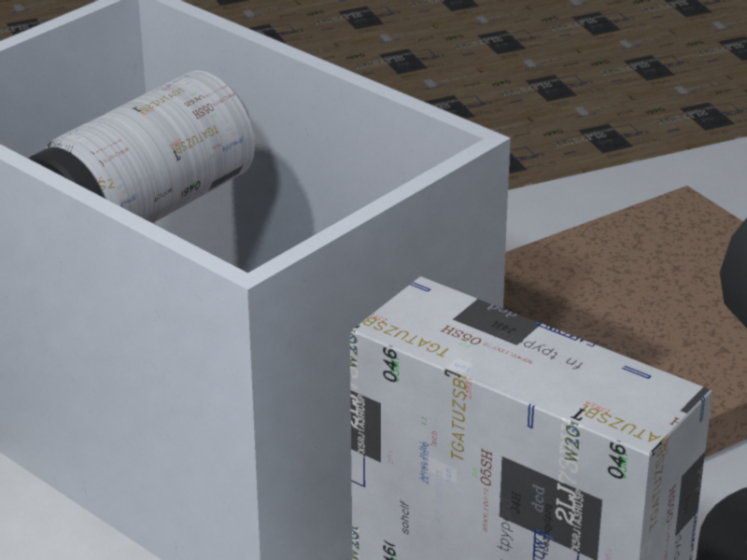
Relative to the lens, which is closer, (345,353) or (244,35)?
(345,353)

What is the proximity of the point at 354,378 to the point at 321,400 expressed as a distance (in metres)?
0.07

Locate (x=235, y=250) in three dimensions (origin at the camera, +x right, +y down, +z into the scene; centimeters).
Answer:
(-8.9, -1.9, 123.2)

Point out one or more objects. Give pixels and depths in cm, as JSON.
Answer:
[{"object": "jar", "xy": [159, 147], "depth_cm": 105.3}]

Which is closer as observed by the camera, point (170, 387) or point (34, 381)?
point (170, 387)

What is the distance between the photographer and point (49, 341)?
1.06 meters

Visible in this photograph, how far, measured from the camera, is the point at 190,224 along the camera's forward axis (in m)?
1.25

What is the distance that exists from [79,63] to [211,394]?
0.977ft

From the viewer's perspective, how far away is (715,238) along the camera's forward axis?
130.2cm

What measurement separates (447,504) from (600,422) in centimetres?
11.0

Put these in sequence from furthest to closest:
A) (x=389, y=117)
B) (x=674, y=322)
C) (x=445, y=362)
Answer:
(x=674, y=322)
(x=389, y=117)
(x=445, y=362)

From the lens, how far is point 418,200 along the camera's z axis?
0.99 meters

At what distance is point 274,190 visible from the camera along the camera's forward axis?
117.8cm

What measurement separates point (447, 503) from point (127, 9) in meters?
0.43

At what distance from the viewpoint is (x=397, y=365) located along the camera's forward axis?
898mm

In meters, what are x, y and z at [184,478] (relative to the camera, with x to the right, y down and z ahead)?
(-0.102, 0.107, 1.021)

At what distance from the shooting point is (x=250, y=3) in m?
3.84

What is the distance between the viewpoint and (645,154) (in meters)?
3.32
